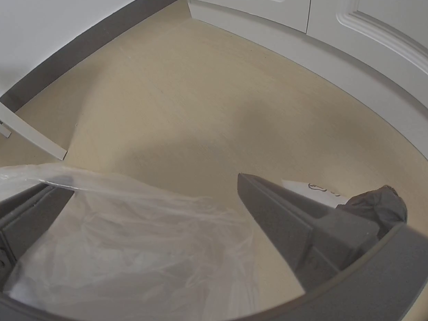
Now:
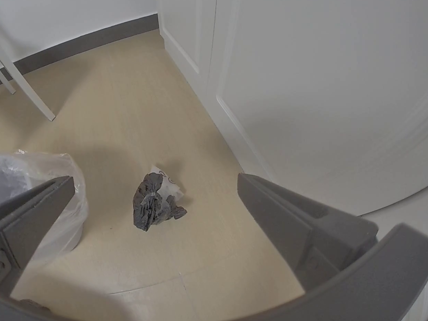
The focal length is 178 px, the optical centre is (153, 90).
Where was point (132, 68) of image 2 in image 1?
[160, 50]
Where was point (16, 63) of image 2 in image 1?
[2, 98]
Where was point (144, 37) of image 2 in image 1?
[159, 15]
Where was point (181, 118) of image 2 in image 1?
[274, 88]
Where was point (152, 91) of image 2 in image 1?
[206, 66]
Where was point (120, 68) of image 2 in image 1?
[143, 56]
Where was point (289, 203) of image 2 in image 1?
on the gripper
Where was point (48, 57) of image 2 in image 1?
[42, 78]
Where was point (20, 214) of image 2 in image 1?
on the gripper
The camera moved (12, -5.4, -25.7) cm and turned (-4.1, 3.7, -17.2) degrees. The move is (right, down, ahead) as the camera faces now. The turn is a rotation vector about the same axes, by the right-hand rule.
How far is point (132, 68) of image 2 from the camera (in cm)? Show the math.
In image 1: (160, 50)
Lens distortion: small
With the camera's turn undone = (160, 50) rotated by (4.1, -3.7, 17.2) degrees = (162, 39)
Parallax in x = 162 − 132 = 30 px
Pixels from centre = 162 − 153 = 9 px
Depth = (focal length × move right − pixels from centre × move ahead) / parallax = (178 × 12 − 9 × (-25.7)) / 30 = (2136 − (-231.3)) / 30 = 2367.3 / 30 = 78.9 cm
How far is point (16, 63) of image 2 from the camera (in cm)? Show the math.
In image 1: (2, 98)
Lens distortion: too large to triangulate
Estimated depth ≈ 81.7 cm
